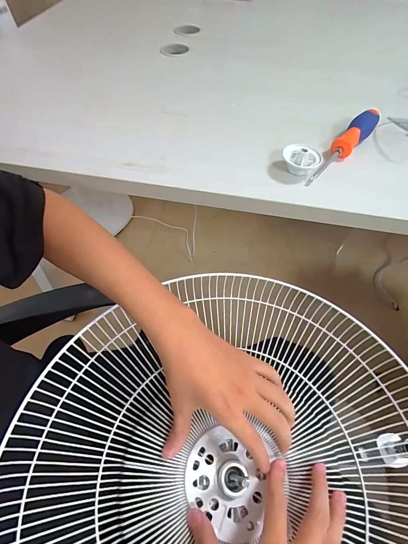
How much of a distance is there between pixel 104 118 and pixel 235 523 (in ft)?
3.637

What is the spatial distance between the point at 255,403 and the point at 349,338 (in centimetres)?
15.7

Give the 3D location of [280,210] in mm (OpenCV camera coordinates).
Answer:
(100, -81, 370)

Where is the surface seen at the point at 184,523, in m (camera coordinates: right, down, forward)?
(-0.020, 0.249, 0.280)

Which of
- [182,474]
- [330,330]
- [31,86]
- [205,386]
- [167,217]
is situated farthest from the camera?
[167,217]

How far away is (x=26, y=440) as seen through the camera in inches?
11.18

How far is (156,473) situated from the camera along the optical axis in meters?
0.299

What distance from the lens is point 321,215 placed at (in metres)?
0.362

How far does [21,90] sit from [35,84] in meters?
0.050

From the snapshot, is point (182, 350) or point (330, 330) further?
point (330, 330)

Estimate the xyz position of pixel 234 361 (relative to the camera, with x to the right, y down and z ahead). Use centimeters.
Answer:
(3.2, 9.4, 29.7)

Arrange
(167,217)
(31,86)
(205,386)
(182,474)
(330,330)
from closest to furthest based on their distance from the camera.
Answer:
(205,386), (182,474), (330,330), (31,86), (167,217)

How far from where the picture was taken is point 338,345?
0.365 meters

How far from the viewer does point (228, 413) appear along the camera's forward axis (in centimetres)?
27.4

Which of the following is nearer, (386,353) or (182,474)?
(182,474)

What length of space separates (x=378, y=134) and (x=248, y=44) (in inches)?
16.02

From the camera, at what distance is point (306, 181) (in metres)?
0.376

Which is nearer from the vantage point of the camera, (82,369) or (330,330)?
(82,369)

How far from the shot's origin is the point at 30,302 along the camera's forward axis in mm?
483

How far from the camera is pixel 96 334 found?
1.108ft

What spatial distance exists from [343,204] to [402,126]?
220 millimetres

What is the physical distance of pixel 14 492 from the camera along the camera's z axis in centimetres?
26.6

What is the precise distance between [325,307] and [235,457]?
0.671 ft
